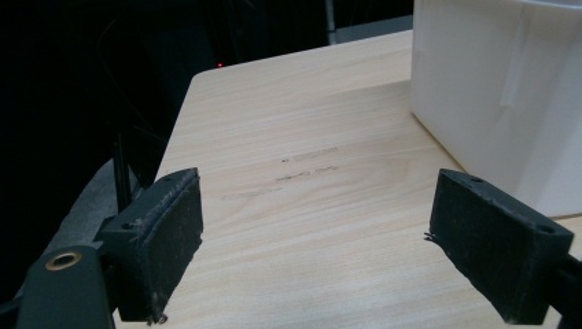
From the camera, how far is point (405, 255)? Around 18.6 centimeters.
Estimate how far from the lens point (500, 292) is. Point (500, 292) sits about 7.4 centimeters away.
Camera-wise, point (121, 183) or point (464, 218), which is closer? Point (464, 218) is the nearer one.
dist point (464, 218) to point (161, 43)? ~119.7 centimeters
